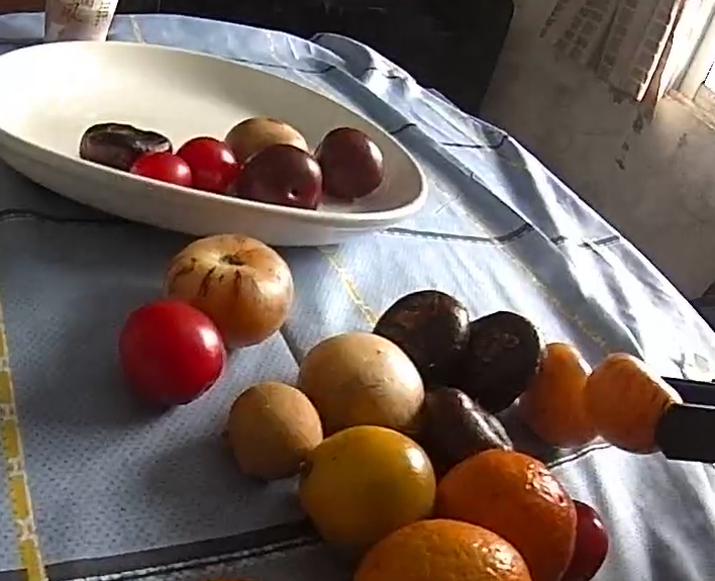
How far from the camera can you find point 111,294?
217mm

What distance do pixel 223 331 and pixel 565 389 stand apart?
13.8 centimetres

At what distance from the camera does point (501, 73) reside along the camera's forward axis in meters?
1.769

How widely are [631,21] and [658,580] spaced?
5.047 ft

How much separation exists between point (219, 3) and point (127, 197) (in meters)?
1.189

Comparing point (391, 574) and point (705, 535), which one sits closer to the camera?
point (391, 574)

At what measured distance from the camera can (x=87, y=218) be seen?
9.96 inches

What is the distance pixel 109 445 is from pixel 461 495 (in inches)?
4.00

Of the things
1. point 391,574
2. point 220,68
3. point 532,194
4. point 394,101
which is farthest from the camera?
point 394,101

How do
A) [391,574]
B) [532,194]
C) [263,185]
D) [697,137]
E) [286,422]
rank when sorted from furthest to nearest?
[697,137] > [532,194] > [263,185] > [286,422] > [391,574]

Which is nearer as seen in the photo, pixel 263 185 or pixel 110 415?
pixel 110 415

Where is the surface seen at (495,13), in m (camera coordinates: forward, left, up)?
(1.622, -0.417, 0.797)

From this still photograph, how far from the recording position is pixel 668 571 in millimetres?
218

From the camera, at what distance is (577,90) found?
5.296 ft

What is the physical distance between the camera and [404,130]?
54.2 centimetres

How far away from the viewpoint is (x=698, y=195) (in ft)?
4.589

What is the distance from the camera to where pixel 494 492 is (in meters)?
0.161

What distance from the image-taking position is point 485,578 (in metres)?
0.125

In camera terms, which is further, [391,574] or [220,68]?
[220,68]

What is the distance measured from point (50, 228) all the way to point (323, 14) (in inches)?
51.46

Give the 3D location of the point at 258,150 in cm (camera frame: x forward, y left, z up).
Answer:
(29.6, 4.5, 6.9)

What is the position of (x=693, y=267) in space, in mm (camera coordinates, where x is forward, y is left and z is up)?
(1402, -843, 107)
